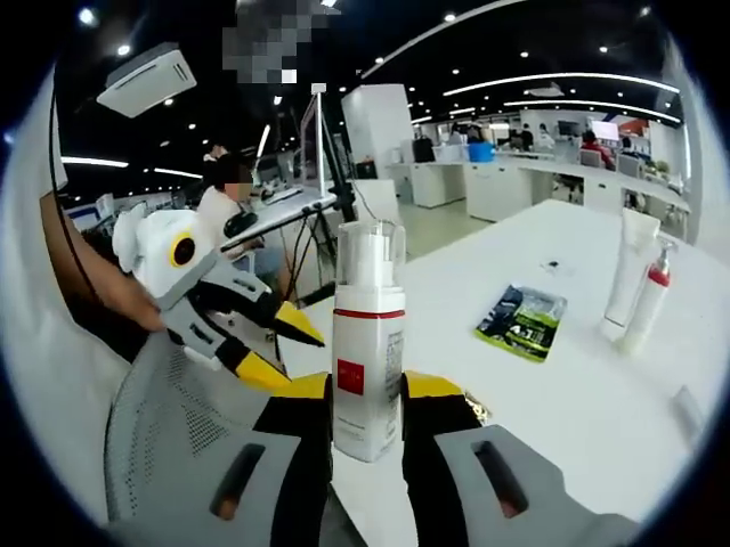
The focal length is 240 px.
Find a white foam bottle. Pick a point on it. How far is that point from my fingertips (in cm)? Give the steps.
Where the fingertips would meet: at (386, 366), depth ≈ 12.8 cm
White foam bottle: at (368, 318), depth ≈ 9.3 cm
Forward = object depth - fingertip depth = 9.3 - 12.8 = -3.5 cm
Right of the fingertips ≈ -1.0 cm
Down from the fingertips ≈ -3.6 cm
Total distance = sqrt(forward^2 + right^2 + down^2) = sqrt((-3.5)^2 + (-1.0)^2 + (-3.6)^2) = 5.1 cm
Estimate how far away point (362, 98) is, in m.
3.848
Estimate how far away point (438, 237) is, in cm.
255.8
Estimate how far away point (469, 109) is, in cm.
461.8
